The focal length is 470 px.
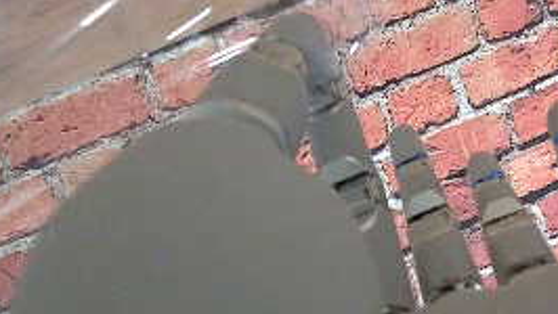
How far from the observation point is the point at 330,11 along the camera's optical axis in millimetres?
610

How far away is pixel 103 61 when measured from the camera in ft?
2.00

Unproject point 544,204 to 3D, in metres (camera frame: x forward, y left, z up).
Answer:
(0.595, -0.377, -0.061)

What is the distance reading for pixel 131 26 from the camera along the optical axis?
53.4 centimetres

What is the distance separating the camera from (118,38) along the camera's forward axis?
556 mm

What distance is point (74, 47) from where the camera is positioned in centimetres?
53.5

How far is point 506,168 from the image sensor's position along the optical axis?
59.7 cm

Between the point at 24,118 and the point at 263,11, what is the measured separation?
312 mm

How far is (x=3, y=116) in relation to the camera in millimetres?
675

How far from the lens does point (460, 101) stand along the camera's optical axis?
0.60 m

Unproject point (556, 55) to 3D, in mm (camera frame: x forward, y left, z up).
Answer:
(575, -378, 131)

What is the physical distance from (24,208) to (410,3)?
0.54 meters

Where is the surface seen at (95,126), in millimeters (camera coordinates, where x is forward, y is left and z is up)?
(661, 213, 32)

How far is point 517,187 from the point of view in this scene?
1.966ft
